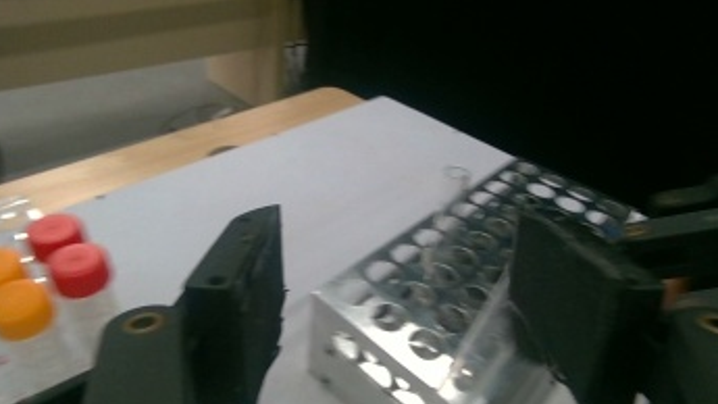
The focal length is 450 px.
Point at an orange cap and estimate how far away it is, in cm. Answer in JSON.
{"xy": [19, 311], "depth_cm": 15.7}
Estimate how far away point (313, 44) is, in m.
1.446
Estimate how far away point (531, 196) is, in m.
0.339
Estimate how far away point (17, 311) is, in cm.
15.6
